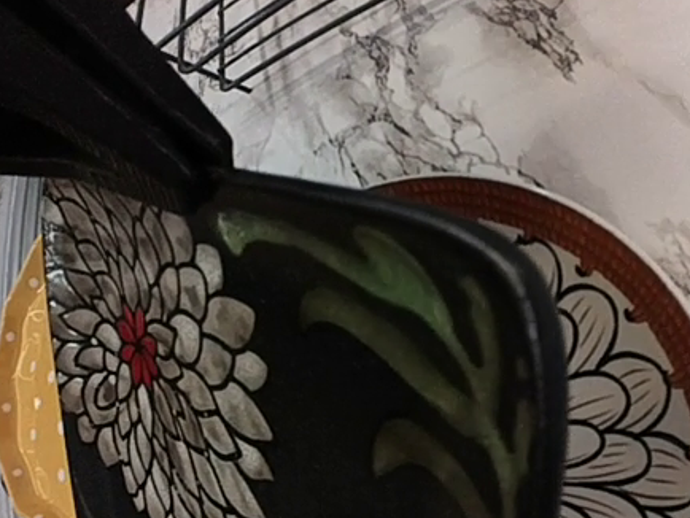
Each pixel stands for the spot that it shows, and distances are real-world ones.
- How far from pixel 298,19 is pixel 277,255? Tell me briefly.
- 26 cm
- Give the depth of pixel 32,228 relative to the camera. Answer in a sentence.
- I'd estimate 44 cm.
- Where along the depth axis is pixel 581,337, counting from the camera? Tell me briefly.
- Somewhere near 15 cm.
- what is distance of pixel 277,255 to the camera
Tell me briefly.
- 9 cm from the camera.
